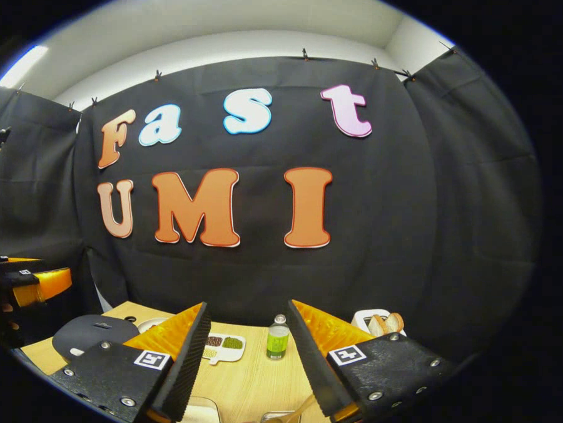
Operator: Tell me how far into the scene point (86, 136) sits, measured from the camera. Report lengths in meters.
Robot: 0.586m.
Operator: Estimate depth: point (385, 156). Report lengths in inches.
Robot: 26.0in.
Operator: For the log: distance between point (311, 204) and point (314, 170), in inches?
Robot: 5.2in.
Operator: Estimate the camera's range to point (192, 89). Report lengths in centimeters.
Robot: 63.9cm.
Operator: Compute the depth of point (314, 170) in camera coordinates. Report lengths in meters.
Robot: 0.662m.
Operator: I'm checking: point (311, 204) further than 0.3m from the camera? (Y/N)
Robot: Y.
